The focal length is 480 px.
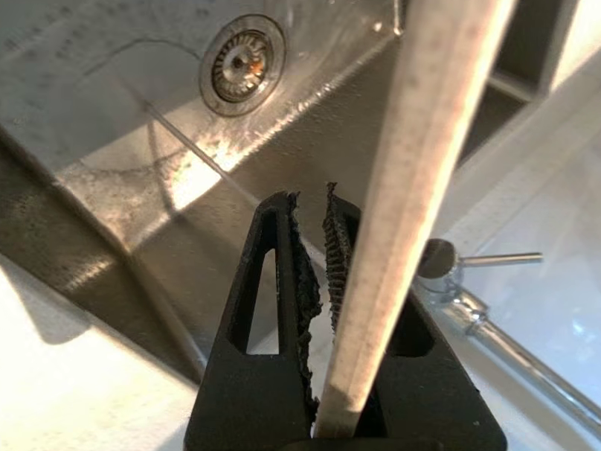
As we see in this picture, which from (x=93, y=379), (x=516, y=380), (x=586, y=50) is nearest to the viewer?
(x=93, y=379)

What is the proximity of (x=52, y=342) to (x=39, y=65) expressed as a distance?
0.241 meters

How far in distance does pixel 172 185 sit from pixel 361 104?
26.0 cm

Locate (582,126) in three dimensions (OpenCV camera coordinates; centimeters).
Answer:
(37.9, -13.3, 66.9)

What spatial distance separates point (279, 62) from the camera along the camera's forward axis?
55.7 cm

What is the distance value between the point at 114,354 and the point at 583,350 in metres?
0.484

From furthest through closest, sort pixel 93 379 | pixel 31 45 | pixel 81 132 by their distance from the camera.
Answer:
pixel 81 132
pixel 31 45
pixel 93 379

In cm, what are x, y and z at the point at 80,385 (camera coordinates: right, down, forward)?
(-14.3, 10.3, 29.8)

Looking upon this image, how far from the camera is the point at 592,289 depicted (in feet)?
1.847

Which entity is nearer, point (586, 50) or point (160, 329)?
point (160, 329)

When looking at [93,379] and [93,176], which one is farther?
[93,176]

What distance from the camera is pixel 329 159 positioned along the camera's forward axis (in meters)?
0.585

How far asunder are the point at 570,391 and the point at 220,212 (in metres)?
0.403

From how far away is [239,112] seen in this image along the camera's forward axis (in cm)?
55.6

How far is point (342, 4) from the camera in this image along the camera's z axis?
570 millimetres

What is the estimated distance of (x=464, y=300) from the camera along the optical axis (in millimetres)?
497

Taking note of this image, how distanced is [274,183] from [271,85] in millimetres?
117

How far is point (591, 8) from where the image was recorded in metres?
0.508

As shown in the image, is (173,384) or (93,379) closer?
(93,379)

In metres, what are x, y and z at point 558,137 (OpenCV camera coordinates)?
(0.343, -0.118, 0.662)

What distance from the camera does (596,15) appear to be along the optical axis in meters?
0.528

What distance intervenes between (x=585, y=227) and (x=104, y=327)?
0.567 m

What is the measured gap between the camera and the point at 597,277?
1.867ft
